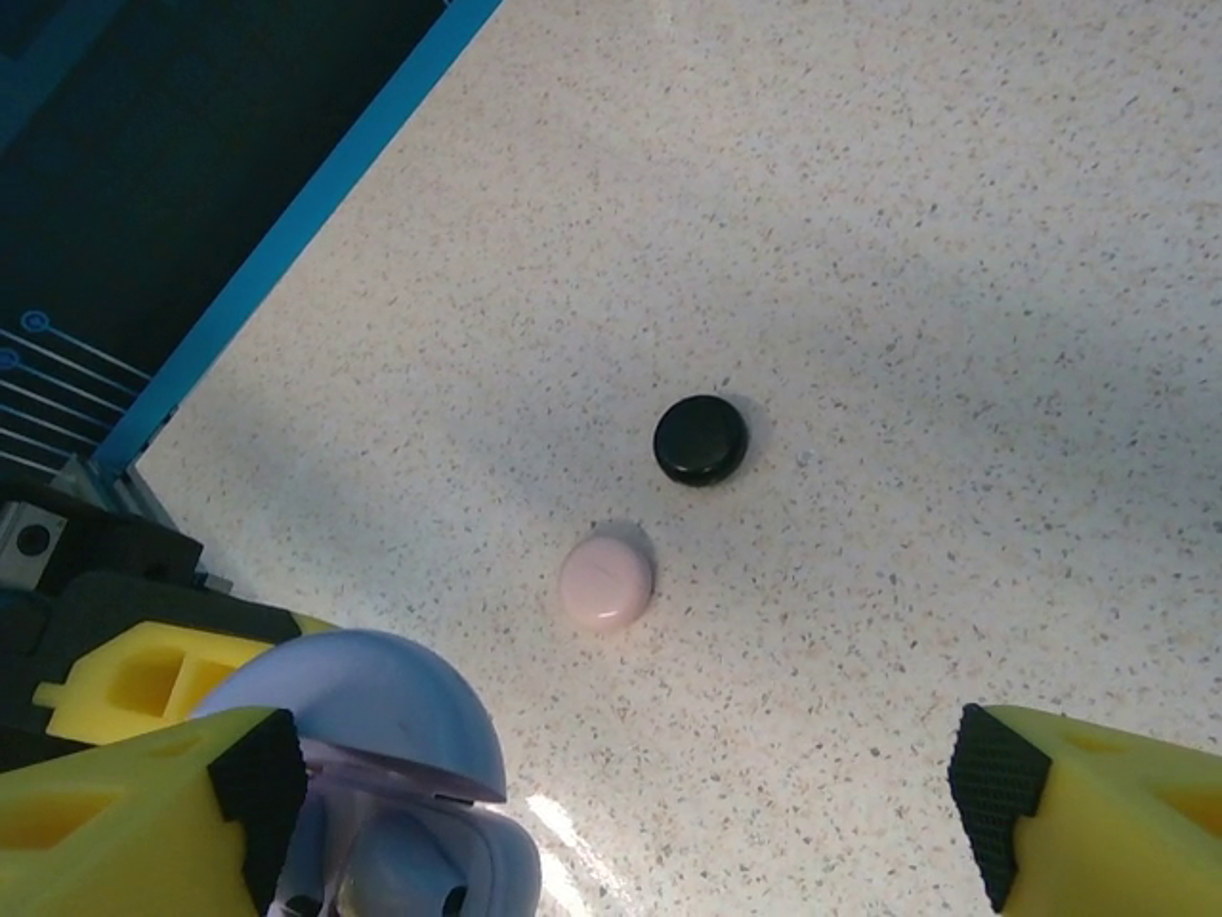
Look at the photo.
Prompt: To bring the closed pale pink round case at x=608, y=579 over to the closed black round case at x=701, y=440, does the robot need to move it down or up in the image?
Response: Up

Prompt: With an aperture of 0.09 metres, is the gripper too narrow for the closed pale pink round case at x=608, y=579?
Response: No

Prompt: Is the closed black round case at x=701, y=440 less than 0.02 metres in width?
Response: No

